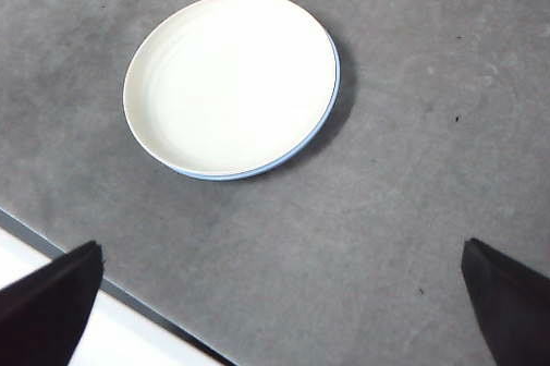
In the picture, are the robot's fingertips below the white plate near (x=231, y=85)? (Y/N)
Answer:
Y
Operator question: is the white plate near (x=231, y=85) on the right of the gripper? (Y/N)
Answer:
N
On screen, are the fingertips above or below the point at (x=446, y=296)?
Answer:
Above
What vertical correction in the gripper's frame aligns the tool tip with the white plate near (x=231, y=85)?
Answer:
Down: 5.4 centimeters
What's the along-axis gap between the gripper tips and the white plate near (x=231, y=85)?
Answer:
About 36.3 centimeters
